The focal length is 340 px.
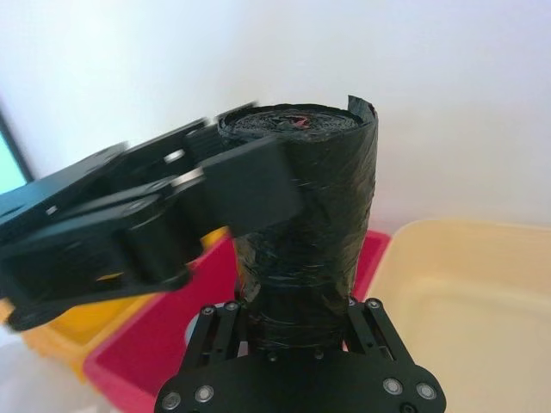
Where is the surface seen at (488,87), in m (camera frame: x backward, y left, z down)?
(-0.305, -0.192, -0.109)

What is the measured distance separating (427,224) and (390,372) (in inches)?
10.70

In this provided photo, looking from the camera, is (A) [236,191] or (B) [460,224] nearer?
(A) [236,191]

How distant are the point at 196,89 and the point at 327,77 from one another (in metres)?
0.19

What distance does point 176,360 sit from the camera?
0.33m

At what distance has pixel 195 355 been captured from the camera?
12.1 centimetres

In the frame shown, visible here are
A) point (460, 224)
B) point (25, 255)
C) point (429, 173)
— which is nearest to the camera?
point (25, 255)

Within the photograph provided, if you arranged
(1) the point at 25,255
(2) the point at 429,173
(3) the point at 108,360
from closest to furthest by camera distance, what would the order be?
(1) the point at 25,255 → (3) the point at 108,360 → (2) the point at 429,173

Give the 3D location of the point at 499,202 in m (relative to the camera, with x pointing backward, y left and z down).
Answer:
(-0.351, -0.233, -0.004)

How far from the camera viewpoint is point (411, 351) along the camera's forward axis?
11.82 inches

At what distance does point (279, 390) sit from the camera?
0.328 feet

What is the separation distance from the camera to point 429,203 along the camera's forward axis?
1.276 ft

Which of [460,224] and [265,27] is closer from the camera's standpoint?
[460,224]

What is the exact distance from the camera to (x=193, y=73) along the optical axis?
45.3 cm

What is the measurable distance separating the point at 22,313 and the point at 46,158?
2.680 feet

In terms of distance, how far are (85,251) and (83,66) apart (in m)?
0.59

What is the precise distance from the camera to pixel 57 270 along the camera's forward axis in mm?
72

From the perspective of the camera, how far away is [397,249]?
1.079 ft

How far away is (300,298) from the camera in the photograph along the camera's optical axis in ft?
0.35

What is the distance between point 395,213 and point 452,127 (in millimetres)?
121

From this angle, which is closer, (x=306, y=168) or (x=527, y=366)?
(x=306, y=168)

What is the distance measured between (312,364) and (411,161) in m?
0.32

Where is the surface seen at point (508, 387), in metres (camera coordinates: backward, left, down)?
(-0.265, -0.183, 0.143)
